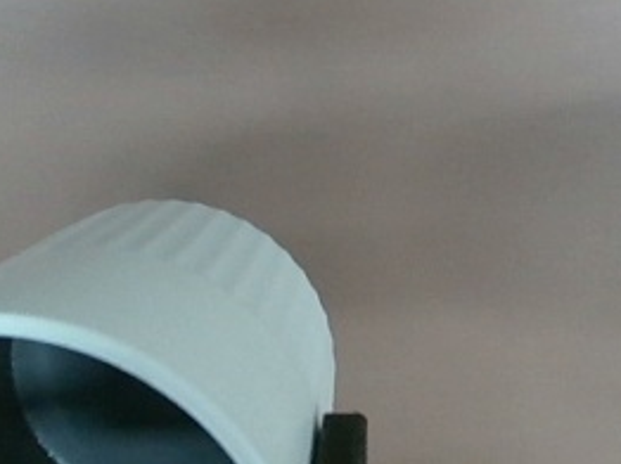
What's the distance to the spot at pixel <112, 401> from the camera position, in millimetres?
212 mm
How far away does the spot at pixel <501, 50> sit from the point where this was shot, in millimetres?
293 mm
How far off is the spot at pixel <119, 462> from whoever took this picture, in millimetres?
214 mm
